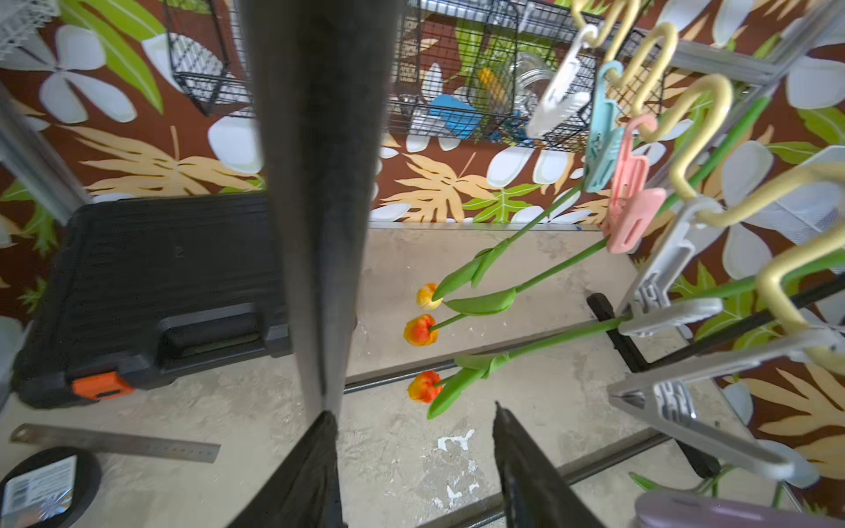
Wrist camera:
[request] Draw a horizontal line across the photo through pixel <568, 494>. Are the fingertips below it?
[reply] Nope
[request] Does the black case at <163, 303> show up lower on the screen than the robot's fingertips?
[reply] Nope
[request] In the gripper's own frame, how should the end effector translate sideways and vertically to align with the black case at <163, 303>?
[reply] Left 33.0 cm and down 13.1 cm
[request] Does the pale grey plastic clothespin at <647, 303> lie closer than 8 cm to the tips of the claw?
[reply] Nope
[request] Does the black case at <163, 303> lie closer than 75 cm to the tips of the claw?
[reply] Yep
